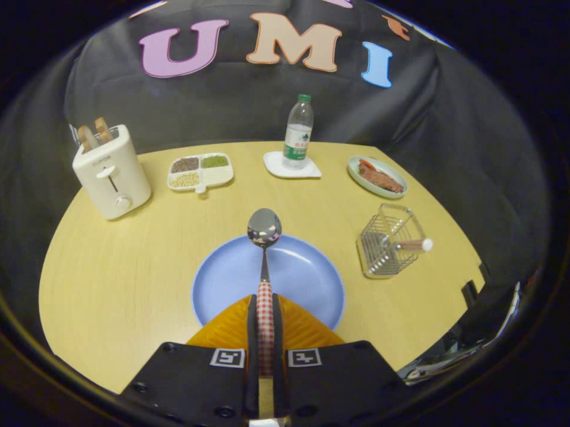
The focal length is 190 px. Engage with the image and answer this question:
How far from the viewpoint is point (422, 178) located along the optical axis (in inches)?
37.11

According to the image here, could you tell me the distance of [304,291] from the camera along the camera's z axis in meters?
0.255

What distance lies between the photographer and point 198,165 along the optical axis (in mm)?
441

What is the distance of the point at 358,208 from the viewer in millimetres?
436

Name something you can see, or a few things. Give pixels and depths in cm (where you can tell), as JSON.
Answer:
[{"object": "water bottle", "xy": [298, 133]}, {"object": "spoon", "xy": [264, 228], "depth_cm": 19.6}, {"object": "wire cutlery holder", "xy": [388, 246]}, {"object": "blue plate", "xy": [305, 279], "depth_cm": 26.9}, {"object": "white toaster", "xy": [112, 175], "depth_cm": 22.6}]

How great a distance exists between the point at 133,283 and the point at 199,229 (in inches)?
6.29

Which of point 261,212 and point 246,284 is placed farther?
point 246,284

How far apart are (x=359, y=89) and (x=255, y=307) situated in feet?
2.928

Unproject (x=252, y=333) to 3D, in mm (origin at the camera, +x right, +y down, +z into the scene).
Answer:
(-15, 71, 81)

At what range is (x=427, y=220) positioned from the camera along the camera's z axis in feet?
1.484

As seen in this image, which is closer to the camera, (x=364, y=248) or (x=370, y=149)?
(x=364, y=248)

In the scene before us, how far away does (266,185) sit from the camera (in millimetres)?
444

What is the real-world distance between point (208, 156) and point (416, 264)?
593 millimetres

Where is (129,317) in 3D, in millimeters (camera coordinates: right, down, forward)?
(-216, 168, 168)

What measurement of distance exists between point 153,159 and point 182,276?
459mm

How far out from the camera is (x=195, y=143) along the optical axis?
629mm

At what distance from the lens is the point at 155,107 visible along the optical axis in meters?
0.459

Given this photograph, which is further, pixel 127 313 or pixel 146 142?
pixel 146 142
